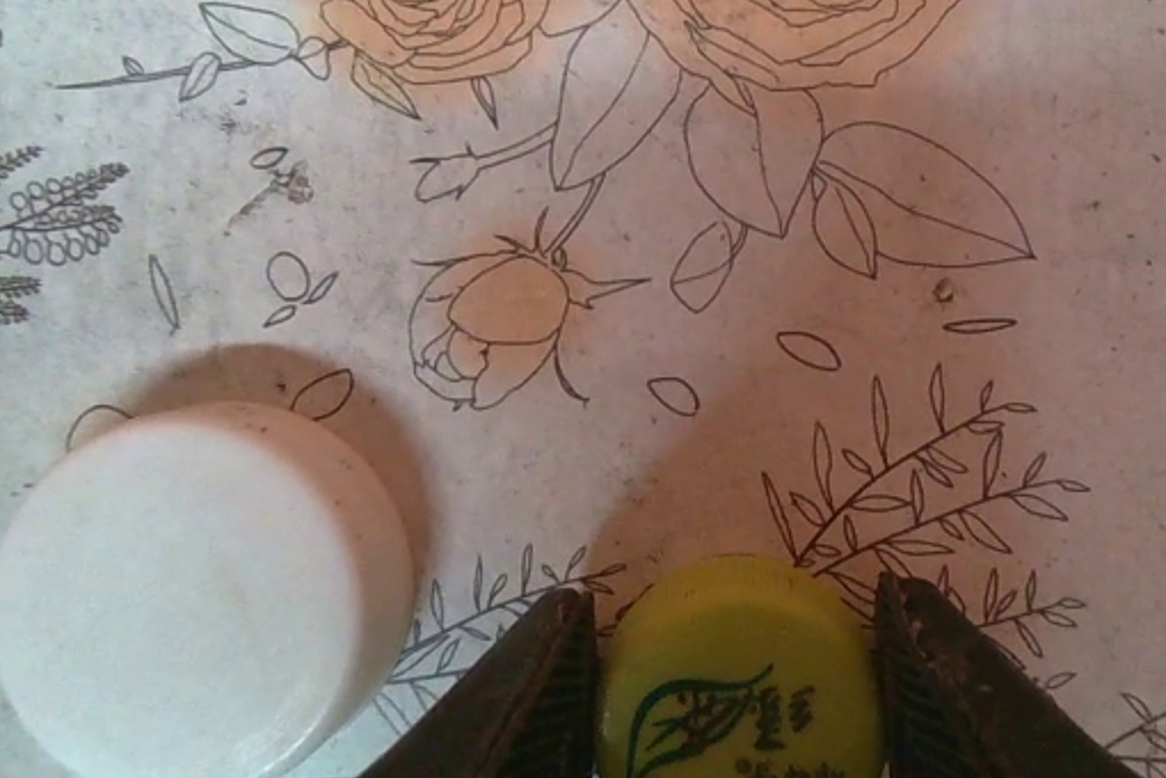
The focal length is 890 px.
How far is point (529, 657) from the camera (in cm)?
7.4
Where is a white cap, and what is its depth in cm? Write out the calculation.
Location: (193, 600)
Endpoints: (62, 462), (332, 732)
Size in the image = √((332 - 62)² + (732 - 462)²) = 382 px
Real size ≈ 3.9 cm
Depth = focal length · real size / size in the image = 890 · 3.9 / 382 = 9.1 cm
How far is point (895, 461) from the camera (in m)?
0.098
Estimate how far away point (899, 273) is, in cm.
9.8
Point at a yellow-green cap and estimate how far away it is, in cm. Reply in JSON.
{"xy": [737, 708], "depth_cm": 8.4}
